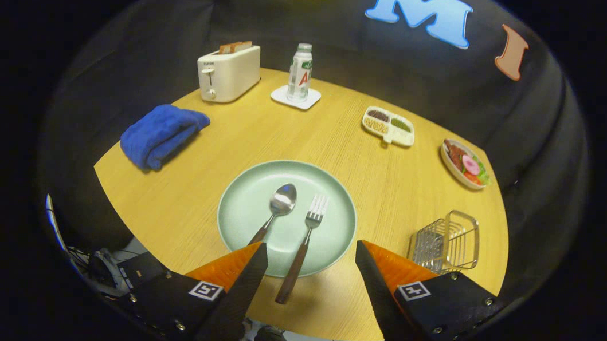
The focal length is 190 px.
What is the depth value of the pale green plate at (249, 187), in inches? 11.5 inches.
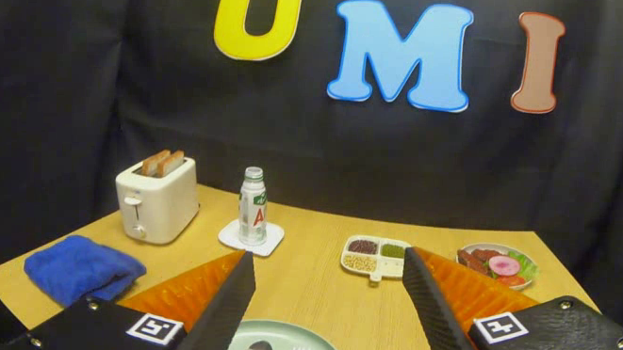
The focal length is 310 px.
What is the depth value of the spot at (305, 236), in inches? 28.1 inches.
